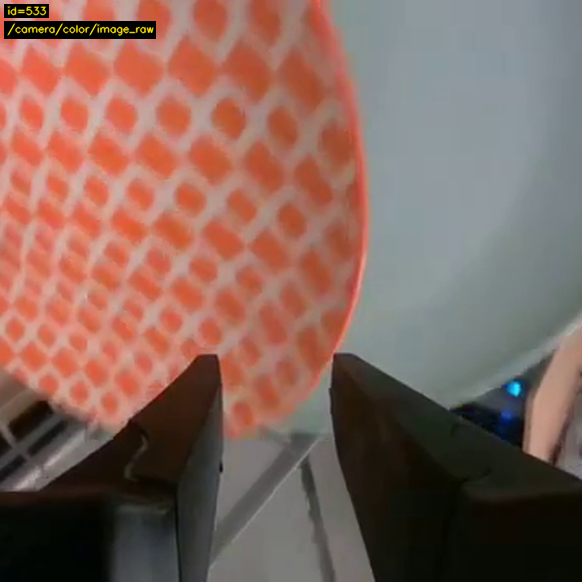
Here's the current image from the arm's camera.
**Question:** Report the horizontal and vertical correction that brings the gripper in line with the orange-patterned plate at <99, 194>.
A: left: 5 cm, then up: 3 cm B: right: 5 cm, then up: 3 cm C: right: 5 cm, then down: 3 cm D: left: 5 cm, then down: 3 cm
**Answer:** A: left: 5 cm, then up: 3 cm

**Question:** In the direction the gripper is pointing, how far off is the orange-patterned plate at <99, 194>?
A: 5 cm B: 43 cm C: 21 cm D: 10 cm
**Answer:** A: 5 cm

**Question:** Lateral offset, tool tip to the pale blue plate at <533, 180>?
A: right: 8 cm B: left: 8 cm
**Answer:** A: right: 8 cm

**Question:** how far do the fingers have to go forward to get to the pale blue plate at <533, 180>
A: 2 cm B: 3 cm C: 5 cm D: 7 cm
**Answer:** D: 7 cm

